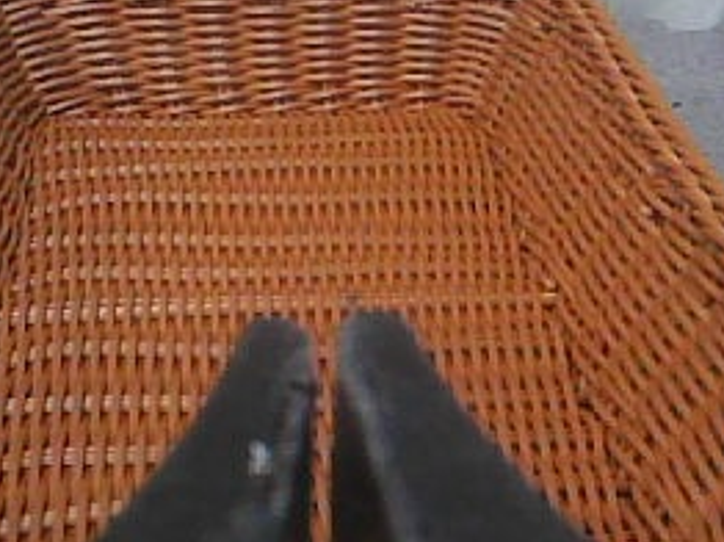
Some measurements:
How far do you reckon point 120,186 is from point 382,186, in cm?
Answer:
Looks like 9.2 cm.
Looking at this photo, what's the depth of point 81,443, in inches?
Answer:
Roughly 14.1 in from the viewpoint.
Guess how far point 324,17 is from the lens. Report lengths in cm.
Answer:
The camera is 52.6 cm from point 324,17.
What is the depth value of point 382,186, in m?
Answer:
Its depth is about 0.480 m.
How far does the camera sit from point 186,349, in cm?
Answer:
Point 186,349 sits about 39.3 cm away.
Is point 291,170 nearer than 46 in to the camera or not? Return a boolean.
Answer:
True
